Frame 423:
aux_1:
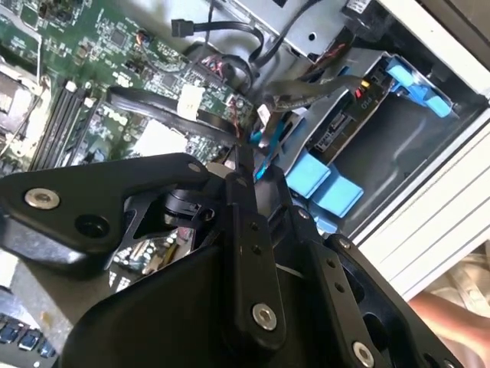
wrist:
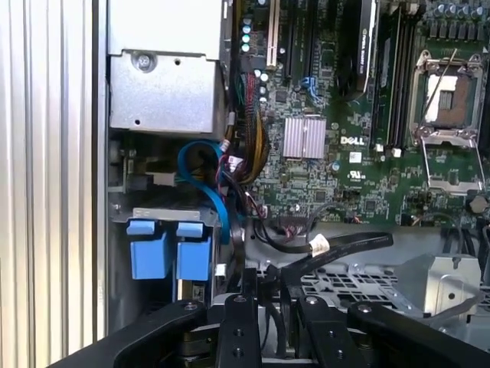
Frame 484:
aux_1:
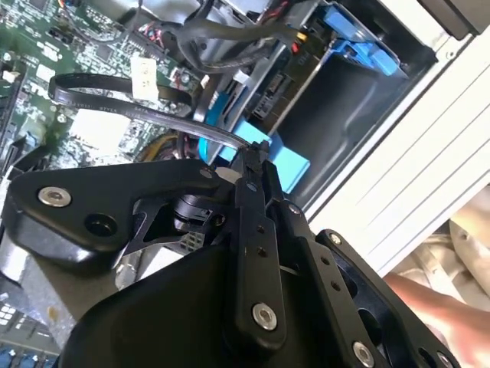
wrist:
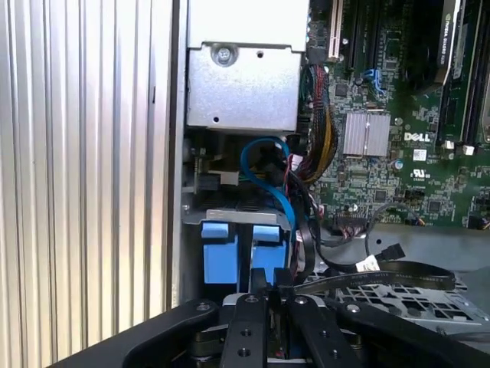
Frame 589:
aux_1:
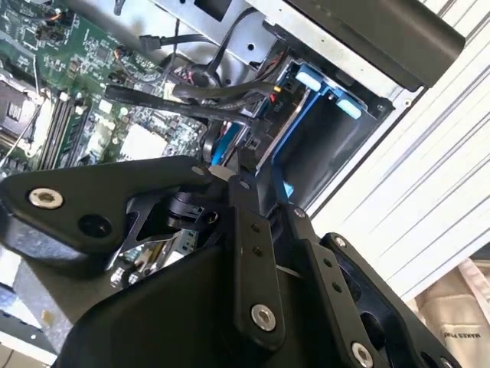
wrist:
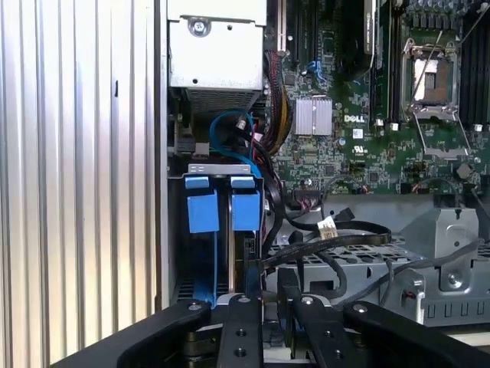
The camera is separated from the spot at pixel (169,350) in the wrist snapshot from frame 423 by 0.100 m.
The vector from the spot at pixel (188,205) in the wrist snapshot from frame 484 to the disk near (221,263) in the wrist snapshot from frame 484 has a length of 0.044 m.
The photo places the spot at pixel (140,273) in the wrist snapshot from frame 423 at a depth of 0.202 m.
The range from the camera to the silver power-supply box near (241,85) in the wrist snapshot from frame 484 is 0.170 m.
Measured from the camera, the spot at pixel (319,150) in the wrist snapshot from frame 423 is 0.323 m away.
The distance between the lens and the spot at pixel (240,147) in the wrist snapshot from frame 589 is 0.282 m.
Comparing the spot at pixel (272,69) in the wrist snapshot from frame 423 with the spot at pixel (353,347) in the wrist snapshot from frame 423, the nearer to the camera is the spot at pixel (353,347) in the wrist snapshot from frame 423.
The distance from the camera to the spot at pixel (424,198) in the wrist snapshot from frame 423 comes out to 0.337 m.
